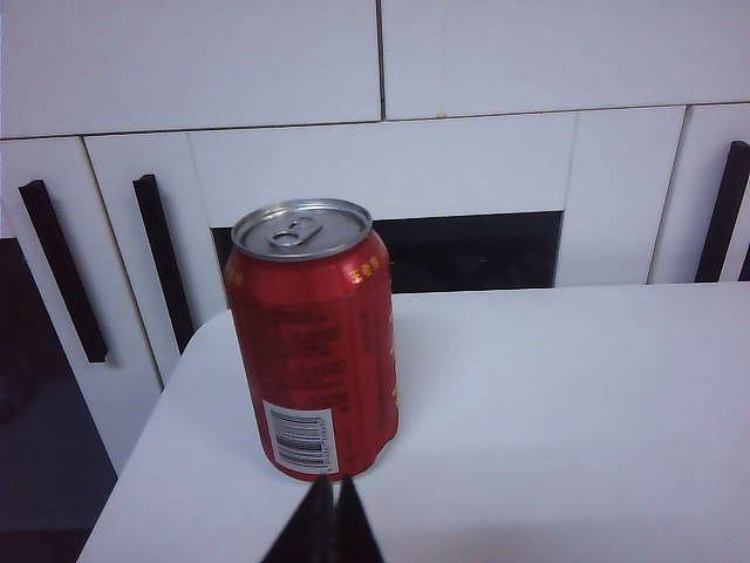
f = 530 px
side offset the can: 18mm to the left.
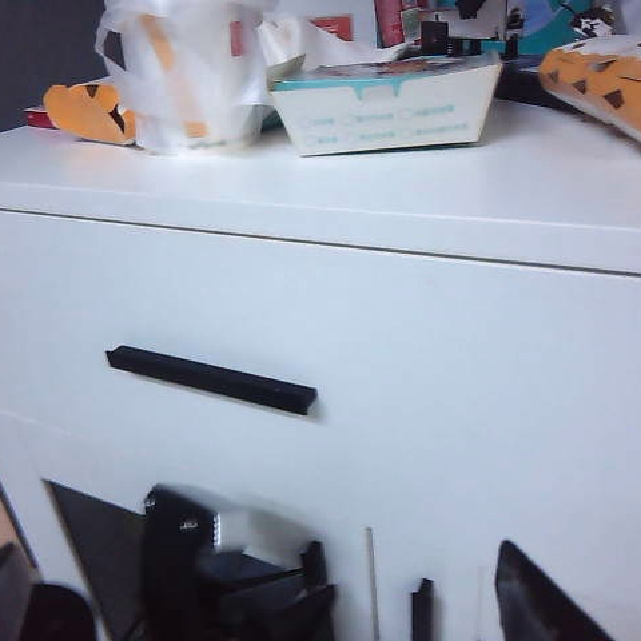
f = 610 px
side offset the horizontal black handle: 54mm to the left.
